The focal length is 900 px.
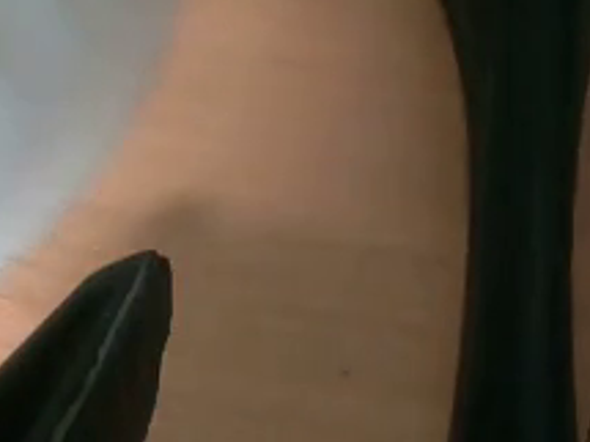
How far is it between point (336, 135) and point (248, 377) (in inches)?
1.91

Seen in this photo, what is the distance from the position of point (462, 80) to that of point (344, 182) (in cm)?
2.9

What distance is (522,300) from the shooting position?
150mm

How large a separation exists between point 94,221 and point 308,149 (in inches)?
1.62

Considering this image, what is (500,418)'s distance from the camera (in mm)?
146

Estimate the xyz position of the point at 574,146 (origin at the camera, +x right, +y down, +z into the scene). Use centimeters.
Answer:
(5.1, -1.4, 16.0)

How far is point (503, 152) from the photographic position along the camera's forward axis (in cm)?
15.7

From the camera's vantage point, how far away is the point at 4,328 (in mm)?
168

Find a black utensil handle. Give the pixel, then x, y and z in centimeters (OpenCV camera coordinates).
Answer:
(509, 223), at (3.7, 0.0, 15.3)

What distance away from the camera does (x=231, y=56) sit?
0.589 ft

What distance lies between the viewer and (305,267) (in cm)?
16.8

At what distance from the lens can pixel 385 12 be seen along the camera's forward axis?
0.590ft

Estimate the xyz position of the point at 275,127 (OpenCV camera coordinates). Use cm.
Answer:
(-0.3, -1.7, 17.5)

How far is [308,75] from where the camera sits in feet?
0.58
